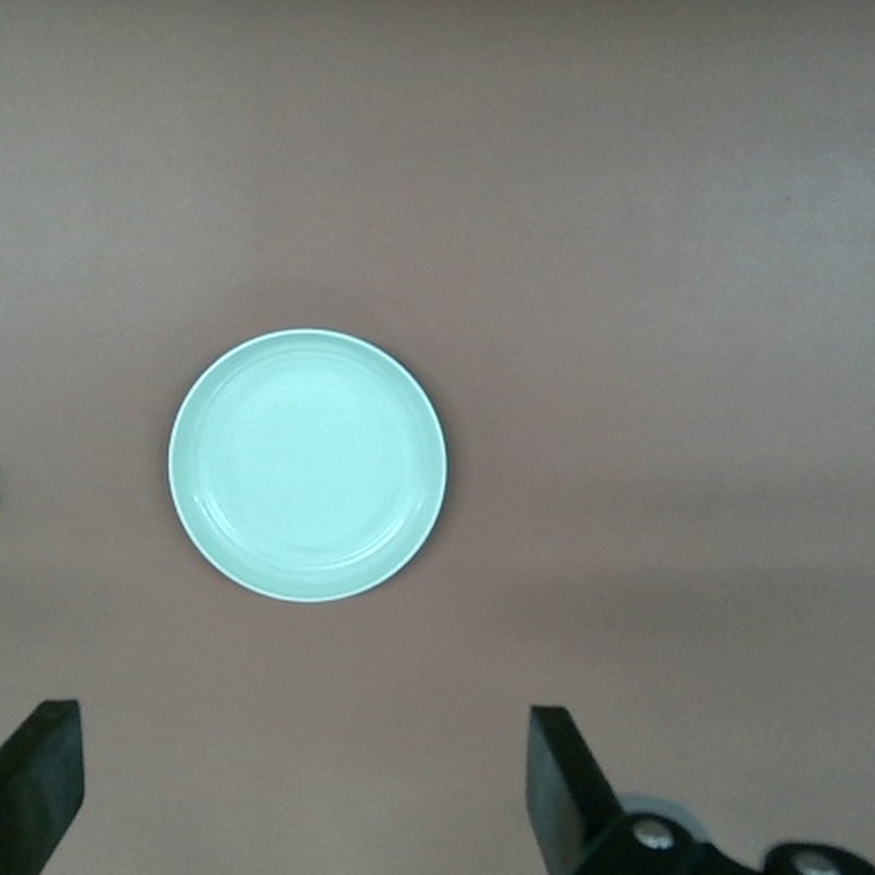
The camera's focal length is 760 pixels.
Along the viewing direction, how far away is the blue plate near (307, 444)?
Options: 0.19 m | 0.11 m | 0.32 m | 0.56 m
0.56 m
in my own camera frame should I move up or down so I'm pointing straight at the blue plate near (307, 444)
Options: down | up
up
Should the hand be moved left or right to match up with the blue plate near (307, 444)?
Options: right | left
left
